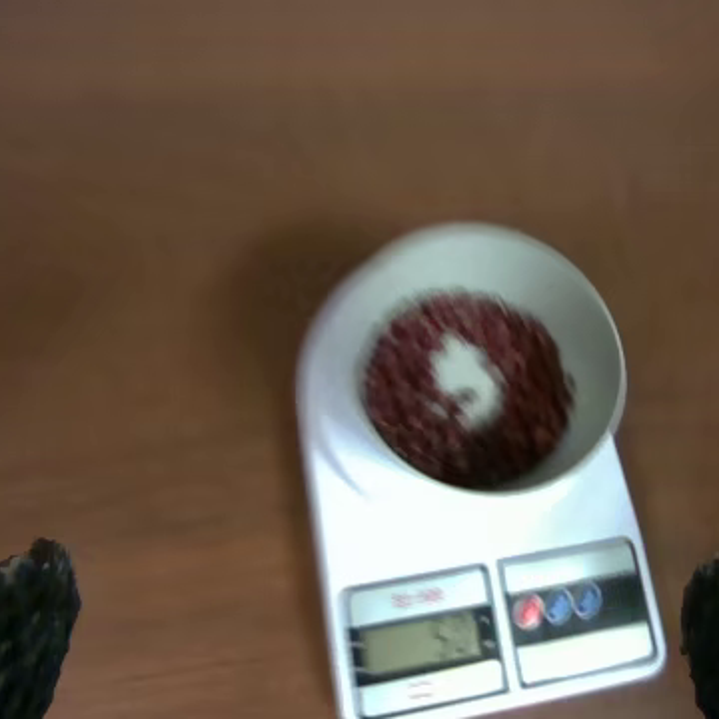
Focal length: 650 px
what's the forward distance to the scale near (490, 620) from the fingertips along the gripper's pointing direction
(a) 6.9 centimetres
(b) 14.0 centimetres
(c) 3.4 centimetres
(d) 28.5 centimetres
b
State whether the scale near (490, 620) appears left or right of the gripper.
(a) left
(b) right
b
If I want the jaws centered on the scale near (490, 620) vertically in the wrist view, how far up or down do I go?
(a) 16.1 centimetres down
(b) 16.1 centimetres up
a
